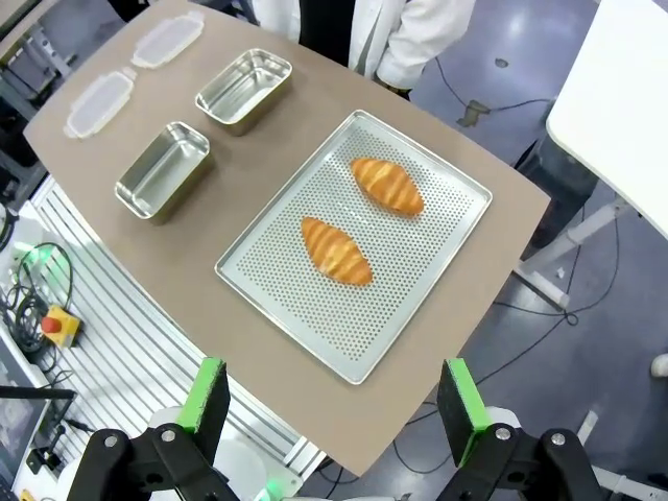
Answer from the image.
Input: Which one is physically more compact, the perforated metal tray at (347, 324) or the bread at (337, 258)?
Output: the bread
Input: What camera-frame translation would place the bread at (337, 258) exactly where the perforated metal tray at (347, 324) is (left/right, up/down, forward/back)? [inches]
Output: 0.6 inches right / 4.1 inches down / 0.5 inches forward
